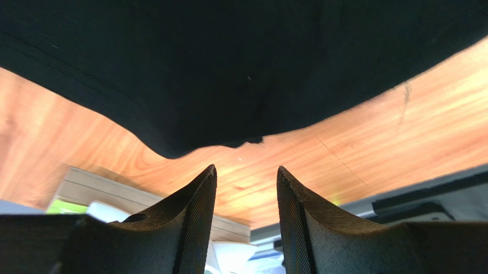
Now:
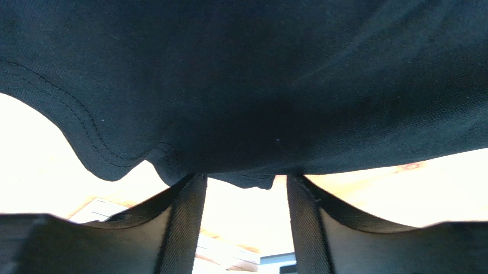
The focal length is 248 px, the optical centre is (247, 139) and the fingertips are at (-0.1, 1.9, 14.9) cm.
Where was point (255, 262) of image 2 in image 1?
[245, 235]
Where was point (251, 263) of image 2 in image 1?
[240, 235]
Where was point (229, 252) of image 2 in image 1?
[215, 223]
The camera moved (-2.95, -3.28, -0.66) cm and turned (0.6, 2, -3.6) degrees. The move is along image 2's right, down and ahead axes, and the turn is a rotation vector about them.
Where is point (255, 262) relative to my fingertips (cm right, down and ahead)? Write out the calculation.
Match in image 1: (245, 235)
Lens distortion: small
Without the rotation = (245, 235) rotated by (-0.6, -2, 3.6) degrees = (230, 238)
Disparity in x = 230 - 255 = -25 px
Pixels from centre = 230 - 247 = -17 px
Depth = (focal length * move right - pixels from centre * move ahead) / disparity = (248 * (-2.95) - (-17) * (-0.66)) / (-25) = (-731.6 - 11.22) / (-25) = -742.82 / (-25) = 29.7 cm
Right of the camera ~ 1.0 cm
Down from the camera ~ 14.9 cm
Offset = (right, down, depth) - fingertips = (1.0, 14.9, 29.7) - (-0.1, 1.9, 14.9) = (1.1, 13.0, 14.8) cm
Between the fingers? no
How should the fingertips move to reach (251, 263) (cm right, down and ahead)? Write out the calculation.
Match in image 1: (240, 235)
Lens distortion: small
Without the rotation = (240, 235) rotated by (-0.6, -2, 3.6) degrees = (225, 237)
Disparity in x = 225 - 251 = -26 px
Pixels from centre = 225 - 247 = -22 px
Depth = (focal length * move right - pixels from centre * move ahead) / disparity = (248 * (-2.95) - (-22) * (-0.66)) / (-26) = (-731.6 - 14.52) / (-26) = -746.12 / (-26) = 28.7 cm
Right of the camera ~ 0.5 cm
Down from the camera ~ 14.5 cm
Offset = (right, down, depth) - fingertips = (0.5, 14.5, 28.7) - (-0.1, 1.9, 14.9) = (0.6, 12.6, 13.8) cm
Between the fingers? no
